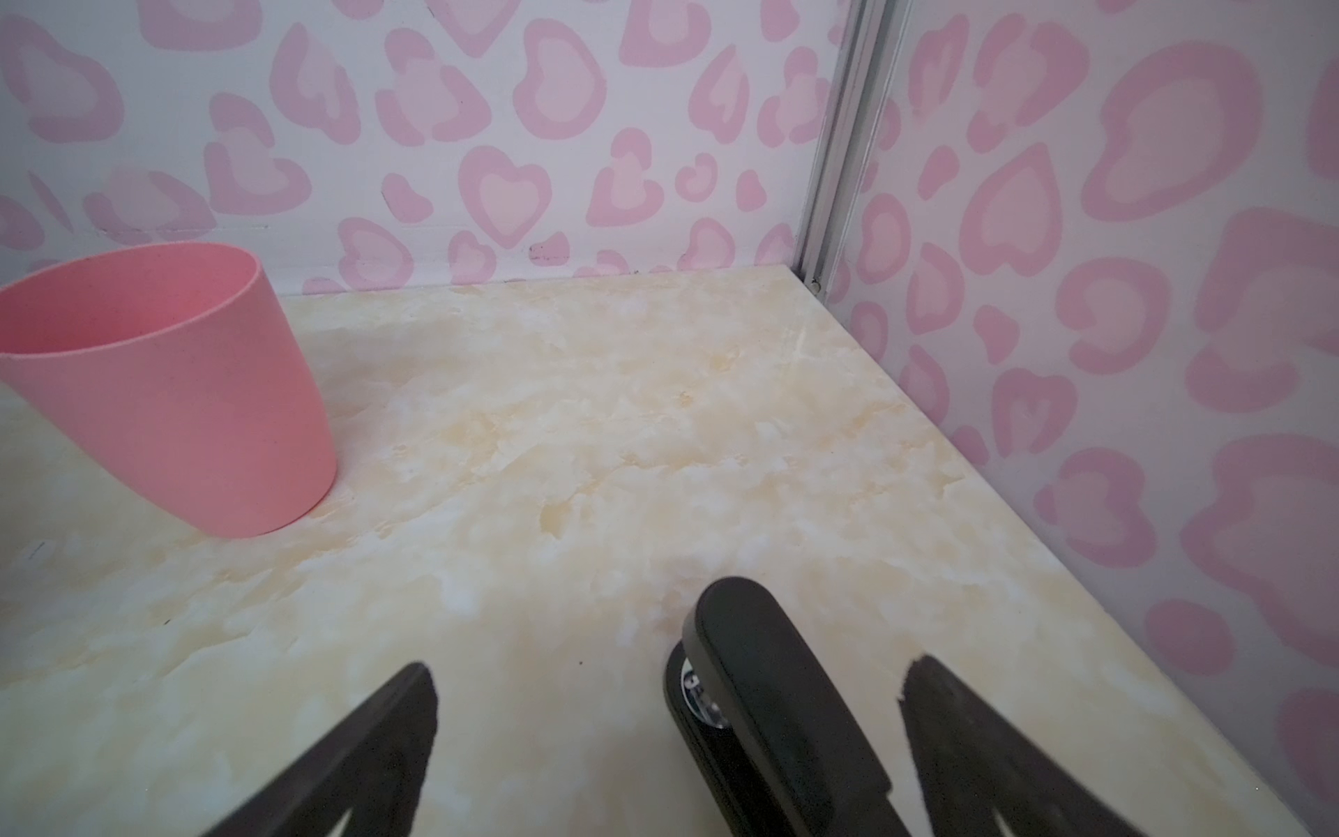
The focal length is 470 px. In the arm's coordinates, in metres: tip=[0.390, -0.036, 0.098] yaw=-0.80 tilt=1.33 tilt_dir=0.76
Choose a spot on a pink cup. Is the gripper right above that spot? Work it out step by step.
Pink cup: pixel (150, 353)
Where the gripper would land: (651, 811)
Offset right in the image ≈ -0.164 m
Offset up in the image ≈ 0.091 m
Image right, in the arm's axes = (cos(yaw), sin(yaw)) = (cos(-0.80), sin(-0.80)) = (0.697, -0.717)
Image up, in the arm's axes = (-sin(yaw), cos(yaw)) = (0.717, 0.697)
Move = offset right · image right + offset up · image up = -0.164 · (0.697, -0.717) + 0.091 · (0.717, 0.697) = (-0.049, 0.181) m
Target = tip + move = (0.390, -0.036) + (-0.049, 0.181) = (0.341, 0.145) m
Length of the move = √((-0.049)² + 0.181²) = 0.188 m
Lined up (within 0.02 m)? 0.188 ≥ 0.02, so no
